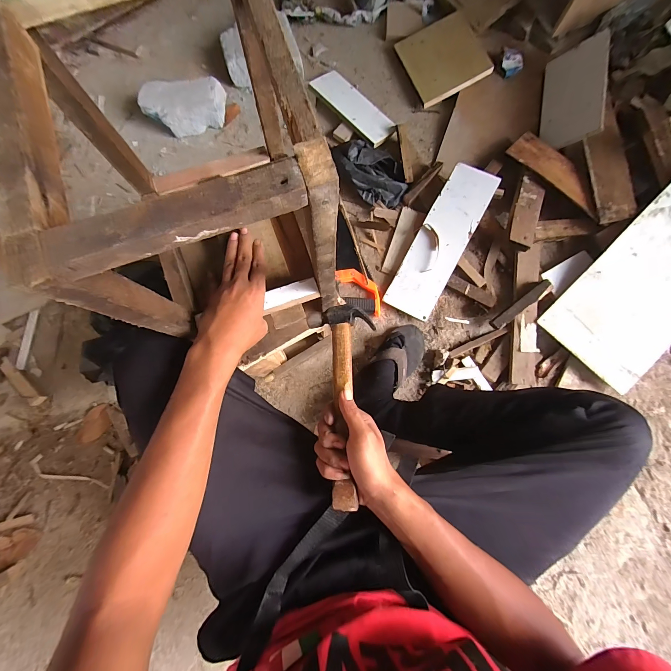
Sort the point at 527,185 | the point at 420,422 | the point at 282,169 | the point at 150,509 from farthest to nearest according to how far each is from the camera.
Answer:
the point at 527,185
the point at 420,422
the point at 150,509
the point at 282,169

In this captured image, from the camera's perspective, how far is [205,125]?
2.647 feet

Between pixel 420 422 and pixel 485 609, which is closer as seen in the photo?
pixel 485 609

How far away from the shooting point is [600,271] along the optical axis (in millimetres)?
689

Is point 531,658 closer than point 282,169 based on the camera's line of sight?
No

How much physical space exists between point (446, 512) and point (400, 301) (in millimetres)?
465

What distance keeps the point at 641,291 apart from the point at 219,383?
933 millimetres

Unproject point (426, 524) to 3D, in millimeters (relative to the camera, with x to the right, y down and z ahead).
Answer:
(100, 208, 321)

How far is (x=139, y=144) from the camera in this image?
85.1 cm

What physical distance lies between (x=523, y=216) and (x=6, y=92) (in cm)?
88.2

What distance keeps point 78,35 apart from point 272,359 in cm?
113.6

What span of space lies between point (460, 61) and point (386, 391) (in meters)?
0.950

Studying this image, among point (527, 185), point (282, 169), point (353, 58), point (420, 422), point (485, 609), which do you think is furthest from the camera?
point (353, 58)

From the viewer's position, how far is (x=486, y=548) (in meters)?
0.376

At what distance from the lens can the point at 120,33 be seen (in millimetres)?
888

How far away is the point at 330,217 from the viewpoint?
228 mm

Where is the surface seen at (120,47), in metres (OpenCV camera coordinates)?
(-0.661, -0.886, 0.897)

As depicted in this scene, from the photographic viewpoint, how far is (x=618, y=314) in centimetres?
68.0

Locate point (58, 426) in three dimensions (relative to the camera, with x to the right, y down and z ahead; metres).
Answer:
(-0.692, 0.227, 0.728)

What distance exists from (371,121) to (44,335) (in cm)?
102.3

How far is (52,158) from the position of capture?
0.213m

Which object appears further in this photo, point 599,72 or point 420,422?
point 599,72

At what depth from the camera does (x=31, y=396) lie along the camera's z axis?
2.230 ft
